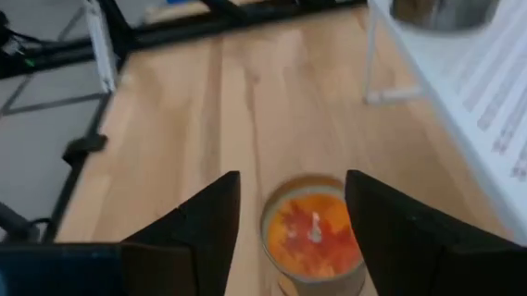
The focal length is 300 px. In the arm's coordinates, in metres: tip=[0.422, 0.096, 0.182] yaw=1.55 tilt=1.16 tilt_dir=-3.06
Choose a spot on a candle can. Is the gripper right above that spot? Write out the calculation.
Candle can: pixel (312, 251)
Where the gripper would land: (316, 277)
Error right in the image ≈ -0.001 m
Error up in the image ≈ 0.022 m
Image right, in the arm's axes = (cos(yaw), sin(yaw)) = (cos(1.55), sin(1.55)) = (0.021, 1.000)
Image up, in the arm's axes = (-sin(yaw), cos(yaw)) = (-1.000, 0.021)
Move = error right · image right + error up · image up = -0.001 · (0.021, 1.000) + 0.022 · (-1.000, 0.021) = (-0.022, -0.001) m
Goal = tip + move = (0.422, 0.096) + (-0.022, -0.001) = (0.400, 0.095) m
Distance to move = √((-0.022)² + (-0.001)²) = 0.022 m
Lined up (within 0.02 m)? 0.022 ≥ 0.02, so no
